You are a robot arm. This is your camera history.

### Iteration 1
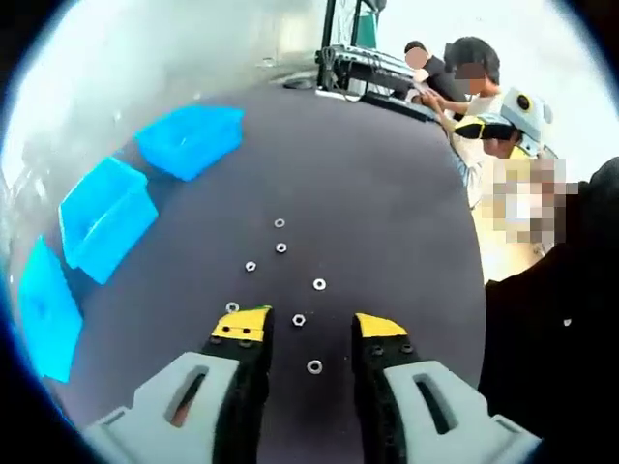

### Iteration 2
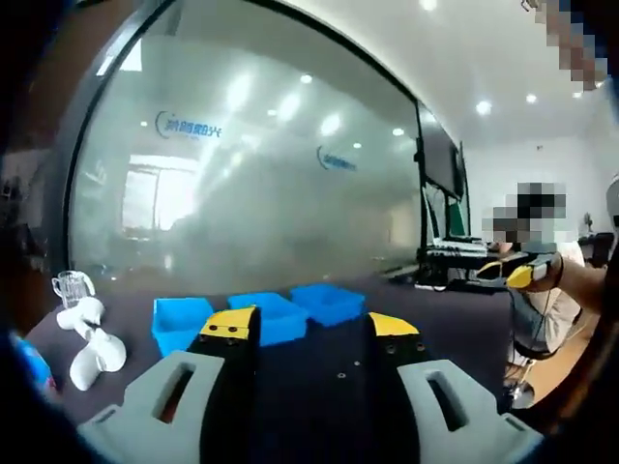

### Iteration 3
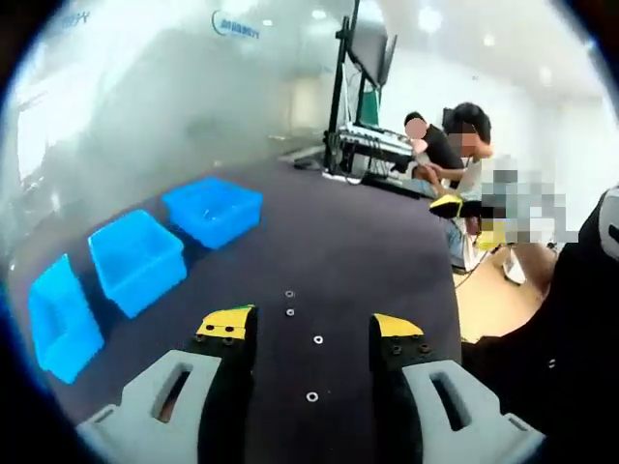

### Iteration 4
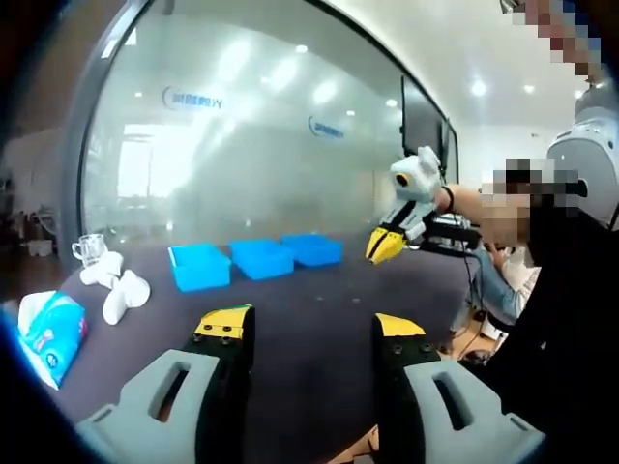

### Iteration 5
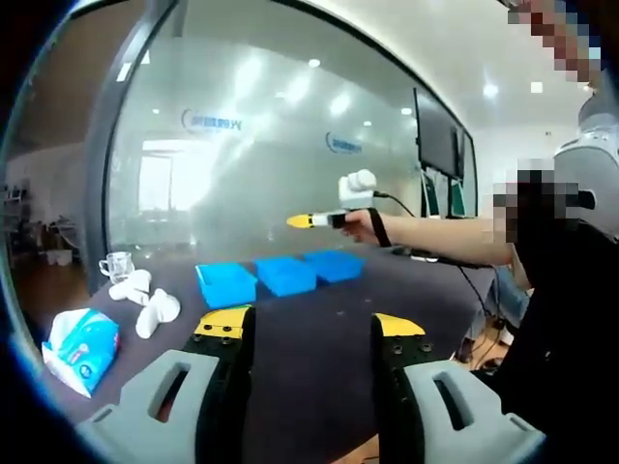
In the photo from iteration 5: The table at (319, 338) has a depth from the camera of 29.0 cm.
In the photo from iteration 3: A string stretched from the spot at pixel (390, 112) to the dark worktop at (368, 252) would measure 365.8 cm.
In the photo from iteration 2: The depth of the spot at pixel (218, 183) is 58.3 cm.
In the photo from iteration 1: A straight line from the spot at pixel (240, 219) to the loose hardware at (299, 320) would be 10.6 cm long.
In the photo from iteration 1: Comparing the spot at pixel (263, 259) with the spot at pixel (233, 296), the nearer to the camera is the spot at pixel (233, 296).
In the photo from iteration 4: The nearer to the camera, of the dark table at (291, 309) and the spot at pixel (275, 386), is the spot at pixel (275, 386).
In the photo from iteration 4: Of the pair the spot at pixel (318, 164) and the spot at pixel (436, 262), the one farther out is the spot at pixel (318, 164).
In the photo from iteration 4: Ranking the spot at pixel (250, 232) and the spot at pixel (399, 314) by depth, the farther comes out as the spot at pixel (250, 232).
